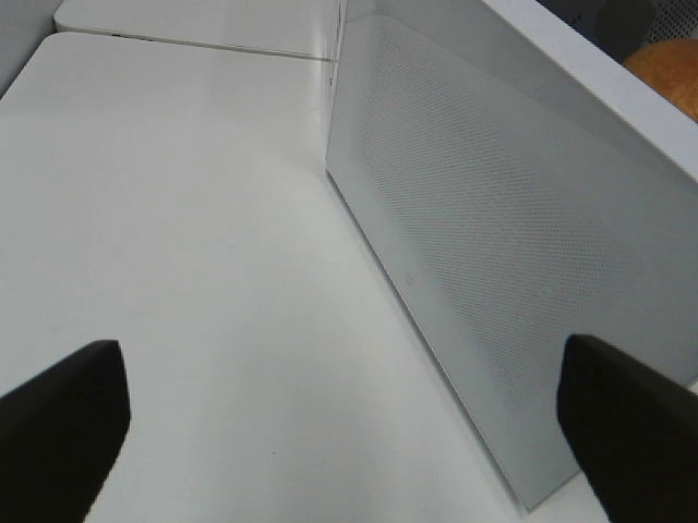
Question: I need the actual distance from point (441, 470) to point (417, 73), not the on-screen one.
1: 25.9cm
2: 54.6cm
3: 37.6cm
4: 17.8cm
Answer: 1

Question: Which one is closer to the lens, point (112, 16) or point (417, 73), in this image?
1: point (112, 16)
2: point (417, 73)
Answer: 2

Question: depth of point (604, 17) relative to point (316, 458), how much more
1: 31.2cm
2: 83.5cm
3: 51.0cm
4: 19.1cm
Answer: 4

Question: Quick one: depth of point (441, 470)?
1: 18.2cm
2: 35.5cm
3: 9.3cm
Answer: 2

